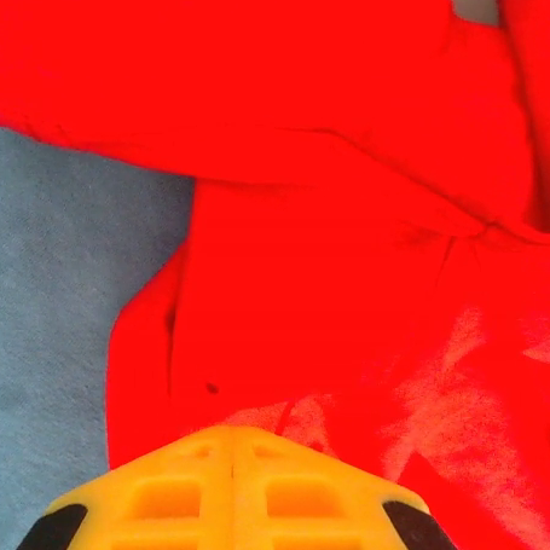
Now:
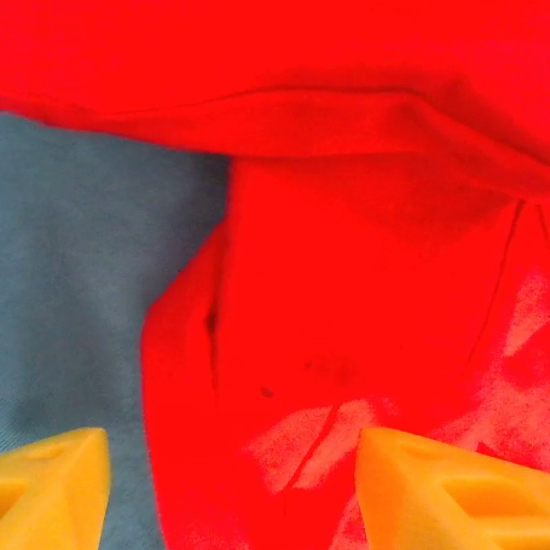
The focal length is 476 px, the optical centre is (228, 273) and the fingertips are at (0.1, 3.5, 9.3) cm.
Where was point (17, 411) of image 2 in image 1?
out of view
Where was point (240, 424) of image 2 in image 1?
[190, 417]
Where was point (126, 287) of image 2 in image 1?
[104, 290]
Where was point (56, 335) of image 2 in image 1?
[38, 328]
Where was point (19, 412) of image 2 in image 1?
out of view
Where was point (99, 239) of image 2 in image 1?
[84, 246]
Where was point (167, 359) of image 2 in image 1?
[131, 355]
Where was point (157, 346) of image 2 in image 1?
[124, 343]
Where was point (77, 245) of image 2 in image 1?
[64, 250]
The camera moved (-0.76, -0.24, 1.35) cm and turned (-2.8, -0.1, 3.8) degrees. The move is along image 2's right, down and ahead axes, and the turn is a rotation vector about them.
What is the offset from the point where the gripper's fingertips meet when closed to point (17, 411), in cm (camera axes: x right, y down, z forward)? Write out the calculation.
Same point in image 1: out of view, so can't triangulate
Estimated depth ≈ 9.6 cm
Right of the camera = (x - centre x) × depth / focal length = (17 - 228) × 9.6 / 476 = -4.3 cm
Down from the camera = (y - centre y) × depth / focal length = (411 - 273) × 9.6 / 476 = 2.8 cm
Offset = (right, down, depth) - fingertips = (-4.3, 2.8, 9.6) - (0.1, 3.5, 9.3) = (-4.4, -0.7, 0.3) cm
Between the fingers? maybe
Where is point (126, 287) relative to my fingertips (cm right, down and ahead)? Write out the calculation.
Same point in image 1: (104, 290)
Lens distortion: small
Corrected for the turn = (104, 290) rotated by (2.8, 0.1, -3.8) degrees = (106, 275)
Shift in x = 106 - 126 = -20 px
Pixels from centre = 106 - 228 = -122 px
Depth = (focal length × move right - pixels from centre × move ahead) / shift = (476 × (-0.76) - (-122) × 1.35) / (-20) = (-361.76 - (-164.7)) / (-20) = -197.06 / (-20) = 9.9 cm
Right of the camera = (x - centre x) × depth / focal length = (126 - 228) × 9.9 / 476 = -2.1 cm
Down from the camera = (y - centre y) × depth / focal length = (287 - 273) × 9.9 / 476 = 0.3 cm
Offset = (right, down, depth) - fingertips = (-2.1, 0.3, 9.9) - (0.1, 3.5, 9.3) = (-2.2, -3.2, 0.6) cm
Between the fingers? no
